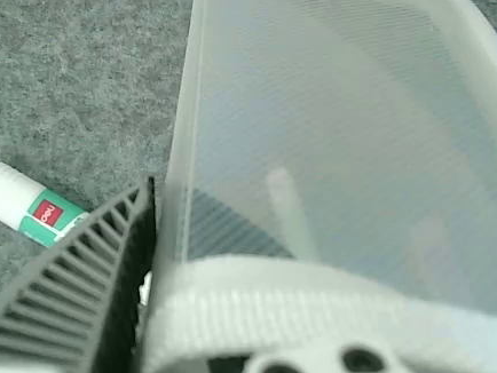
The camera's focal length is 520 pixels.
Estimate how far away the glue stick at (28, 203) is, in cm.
18.6
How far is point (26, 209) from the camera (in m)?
0.19
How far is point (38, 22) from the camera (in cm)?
22.8
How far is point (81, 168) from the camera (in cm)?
21.7
